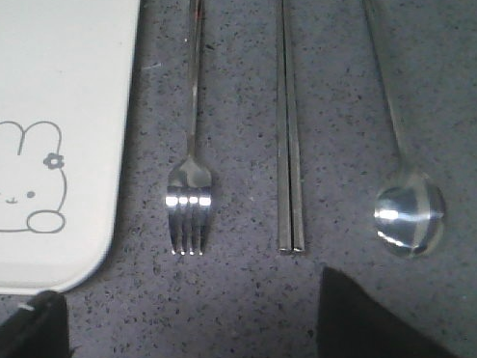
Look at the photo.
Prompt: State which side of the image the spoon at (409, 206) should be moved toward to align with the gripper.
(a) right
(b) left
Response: b

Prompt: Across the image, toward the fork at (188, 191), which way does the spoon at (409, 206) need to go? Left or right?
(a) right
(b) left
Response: b

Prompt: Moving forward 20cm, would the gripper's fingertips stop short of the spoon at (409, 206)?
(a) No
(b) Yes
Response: a

